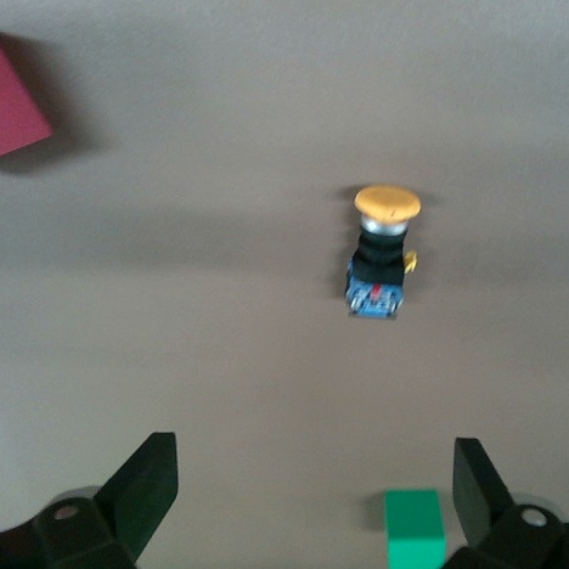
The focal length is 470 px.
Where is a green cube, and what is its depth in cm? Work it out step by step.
Pixel: (412, 511)
Edge pixels: (386, 531), (443, 529)
Size in pixels = √((443 − 386)² + (531 − 529)²) = 57 px
Real size ≈ 4.9 cm
Depth = focal length × real size ÷ size in pixels = 470 × 4.9 ÷ 57 = 40.4 cm
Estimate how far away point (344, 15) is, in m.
0.25
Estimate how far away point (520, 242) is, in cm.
31.3
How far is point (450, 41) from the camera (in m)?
0.26
